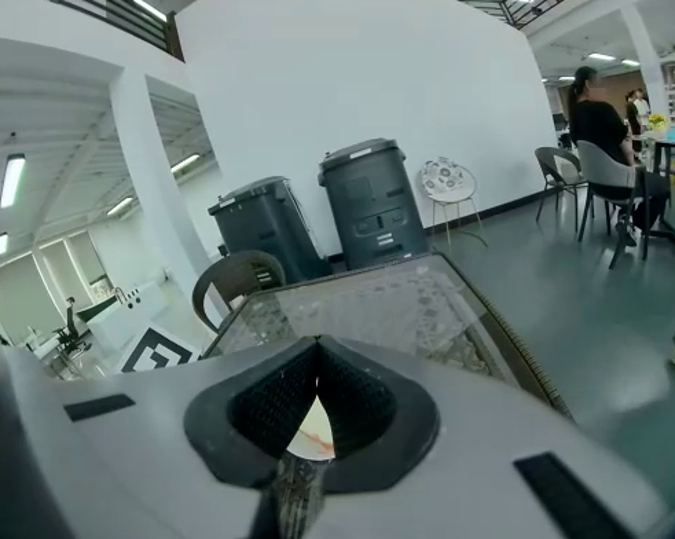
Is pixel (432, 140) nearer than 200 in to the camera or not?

yes

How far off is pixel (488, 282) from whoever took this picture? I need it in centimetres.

134.7 cm or so.

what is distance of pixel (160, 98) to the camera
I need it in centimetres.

Looks like 121.3 cm.

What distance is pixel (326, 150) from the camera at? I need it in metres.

1.806 m, roughly.

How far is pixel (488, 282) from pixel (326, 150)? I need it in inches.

Around 70.4 in, point to point.

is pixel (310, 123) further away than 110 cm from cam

yes

